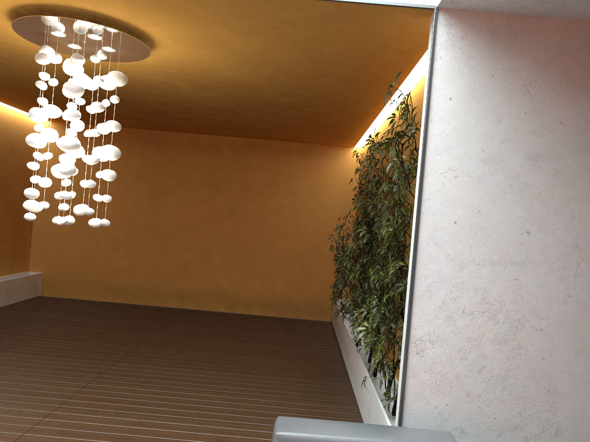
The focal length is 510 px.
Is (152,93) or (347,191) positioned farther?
(347,191)

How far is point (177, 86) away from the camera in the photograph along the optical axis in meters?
5.46

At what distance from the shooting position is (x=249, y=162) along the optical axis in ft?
28.7

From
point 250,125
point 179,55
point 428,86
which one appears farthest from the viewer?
point 250,125

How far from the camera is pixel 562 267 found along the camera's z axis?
301 cm

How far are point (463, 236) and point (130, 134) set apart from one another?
7068 mm

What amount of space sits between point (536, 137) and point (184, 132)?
6688mm

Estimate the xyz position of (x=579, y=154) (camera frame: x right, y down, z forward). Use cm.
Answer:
(167, -39, 300)

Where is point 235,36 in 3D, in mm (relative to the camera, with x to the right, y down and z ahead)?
(-438, -1369, 3788)

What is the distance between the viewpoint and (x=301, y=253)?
28.6 ft

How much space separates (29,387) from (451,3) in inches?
177

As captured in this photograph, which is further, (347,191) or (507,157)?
(347,191)

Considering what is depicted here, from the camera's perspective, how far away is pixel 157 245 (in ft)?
28.7

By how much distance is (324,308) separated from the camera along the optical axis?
344 inches

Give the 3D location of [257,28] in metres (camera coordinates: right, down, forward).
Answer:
(-0.26, -1.35, 3.59)

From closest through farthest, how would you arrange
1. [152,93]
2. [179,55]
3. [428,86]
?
1. [428,86]
2. [179,55]
3. [152,93]

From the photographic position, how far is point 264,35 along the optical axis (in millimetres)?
3713

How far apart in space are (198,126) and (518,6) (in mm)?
5759

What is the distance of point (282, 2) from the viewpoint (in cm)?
311

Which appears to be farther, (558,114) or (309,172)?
(309,172)

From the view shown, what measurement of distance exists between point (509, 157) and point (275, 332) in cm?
511

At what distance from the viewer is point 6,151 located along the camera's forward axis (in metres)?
7.81

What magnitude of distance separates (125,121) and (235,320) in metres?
3.59
